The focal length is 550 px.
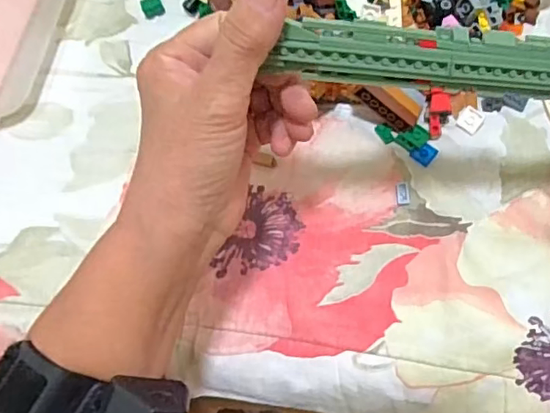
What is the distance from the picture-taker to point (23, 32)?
1.636 ft

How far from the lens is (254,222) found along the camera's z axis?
40.7 centimetres

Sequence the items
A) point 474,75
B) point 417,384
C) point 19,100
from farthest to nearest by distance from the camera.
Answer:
point 19,100, point 417,384, point 474,75

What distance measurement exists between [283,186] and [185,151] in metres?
0.158

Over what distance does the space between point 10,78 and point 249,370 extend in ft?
0.957

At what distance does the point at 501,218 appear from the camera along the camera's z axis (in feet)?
1.186

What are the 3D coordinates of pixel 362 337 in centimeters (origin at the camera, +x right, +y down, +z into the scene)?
(6.1, 8.9, 36.5)

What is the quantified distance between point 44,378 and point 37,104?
0.271 m

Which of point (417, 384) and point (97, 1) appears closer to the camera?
point (417, 384)

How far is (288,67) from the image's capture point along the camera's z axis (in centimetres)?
27.5

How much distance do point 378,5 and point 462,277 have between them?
20.8 cm

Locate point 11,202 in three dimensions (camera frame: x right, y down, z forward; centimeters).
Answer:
(-18.0, -0.1, 45.2)

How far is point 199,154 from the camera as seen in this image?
26.2 cm

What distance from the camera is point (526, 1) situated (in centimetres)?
41.3

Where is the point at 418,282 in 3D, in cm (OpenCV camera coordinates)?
(10.0, 5.2, 36.7)

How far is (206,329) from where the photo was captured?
393 millimetres

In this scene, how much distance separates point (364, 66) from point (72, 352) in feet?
0.614

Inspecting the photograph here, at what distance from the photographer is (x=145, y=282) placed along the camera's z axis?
0.272 m

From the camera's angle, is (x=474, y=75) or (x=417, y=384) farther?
(x=417, y=384)

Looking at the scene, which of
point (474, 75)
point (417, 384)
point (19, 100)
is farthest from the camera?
point (19, 100)

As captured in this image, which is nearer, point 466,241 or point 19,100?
point 466,241

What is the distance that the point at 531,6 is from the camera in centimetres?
41.0

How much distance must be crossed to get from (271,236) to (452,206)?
0.130 meters
